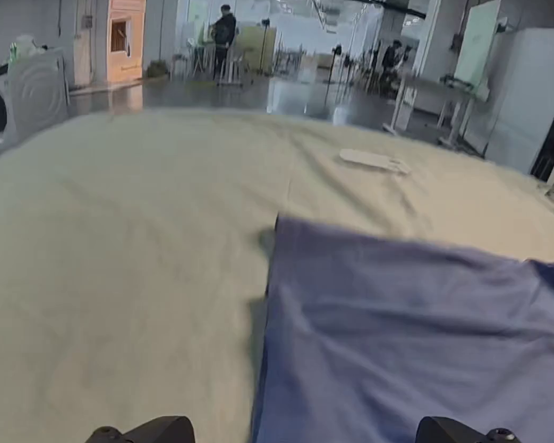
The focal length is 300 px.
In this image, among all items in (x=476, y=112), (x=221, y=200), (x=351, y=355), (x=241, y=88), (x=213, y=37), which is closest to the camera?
(x=351, y=355)

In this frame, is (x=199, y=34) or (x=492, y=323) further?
(x=199, y=34)

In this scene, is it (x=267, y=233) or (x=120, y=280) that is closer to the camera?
(x=120, y=280)

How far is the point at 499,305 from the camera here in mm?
282

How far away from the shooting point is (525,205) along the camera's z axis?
0.617m

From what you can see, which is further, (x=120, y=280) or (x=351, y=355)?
(x=120, y=280)

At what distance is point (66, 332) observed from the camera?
0.214 meters

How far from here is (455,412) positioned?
169 mm

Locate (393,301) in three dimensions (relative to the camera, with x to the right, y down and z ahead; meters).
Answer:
(0.114, 0.076, 0.273)

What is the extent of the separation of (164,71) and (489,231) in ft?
23.429

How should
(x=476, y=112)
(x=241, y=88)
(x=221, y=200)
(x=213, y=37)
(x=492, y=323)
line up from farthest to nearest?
(x=213, y=37)
(x=241, y=88)
(x=476, y=112)
(x=221, y=200)
(x=492, y=323)

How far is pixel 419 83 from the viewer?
9.112ft

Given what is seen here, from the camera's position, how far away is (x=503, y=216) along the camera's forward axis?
0.520 meters

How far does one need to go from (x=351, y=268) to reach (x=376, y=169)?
1.200 ft

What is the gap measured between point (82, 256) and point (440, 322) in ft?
1.289

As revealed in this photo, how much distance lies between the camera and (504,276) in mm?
334

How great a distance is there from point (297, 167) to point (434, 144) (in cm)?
336.4

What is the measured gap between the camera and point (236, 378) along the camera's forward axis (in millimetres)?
195

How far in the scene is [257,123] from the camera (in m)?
0.832

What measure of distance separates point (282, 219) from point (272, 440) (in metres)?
0.242

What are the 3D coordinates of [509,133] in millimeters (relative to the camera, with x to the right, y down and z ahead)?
(2463, -1115, 2601)

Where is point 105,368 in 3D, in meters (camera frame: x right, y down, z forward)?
(-0.136, 0.105, 0.191)

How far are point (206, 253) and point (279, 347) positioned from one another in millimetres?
140
